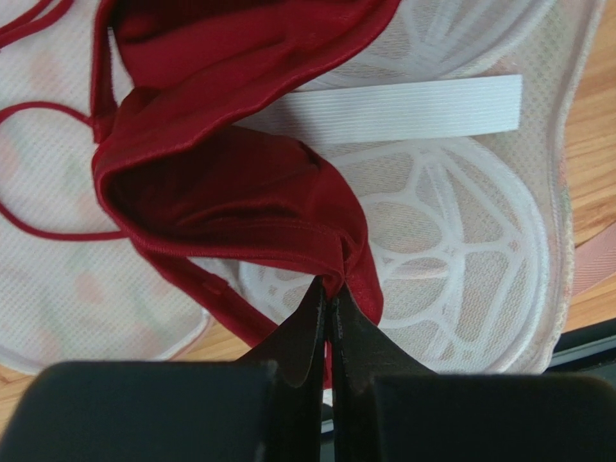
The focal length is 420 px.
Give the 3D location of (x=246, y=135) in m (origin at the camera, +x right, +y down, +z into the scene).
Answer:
(-0.026, -0.041, 0.181)

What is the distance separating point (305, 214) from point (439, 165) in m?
0.075

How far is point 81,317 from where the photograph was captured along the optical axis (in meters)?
0.261

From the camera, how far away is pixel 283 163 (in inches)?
6.84

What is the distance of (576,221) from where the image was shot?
0.668 ft

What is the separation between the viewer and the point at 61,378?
34mm

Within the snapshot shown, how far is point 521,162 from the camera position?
0.184 meters

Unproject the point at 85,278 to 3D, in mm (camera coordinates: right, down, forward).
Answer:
(-131, 28, 252)

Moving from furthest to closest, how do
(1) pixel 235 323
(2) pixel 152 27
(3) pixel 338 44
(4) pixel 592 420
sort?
(1) pixel 235 323 > (2) pixel 152 27 > (3) pixel 338 44 > (4) pixel 592 420

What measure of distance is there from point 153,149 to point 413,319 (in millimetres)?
154

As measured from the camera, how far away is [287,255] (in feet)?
0.473

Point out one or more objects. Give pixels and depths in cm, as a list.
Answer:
- bra (224, 183): 16.9 cm

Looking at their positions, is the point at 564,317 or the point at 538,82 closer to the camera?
the point at 538,82

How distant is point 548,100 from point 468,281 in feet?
0.302

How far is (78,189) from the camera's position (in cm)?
23.3

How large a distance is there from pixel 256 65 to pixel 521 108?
114mm

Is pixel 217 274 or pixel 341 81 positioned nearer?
pixel 341 81

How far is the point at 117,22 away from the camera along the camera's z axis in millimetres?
192
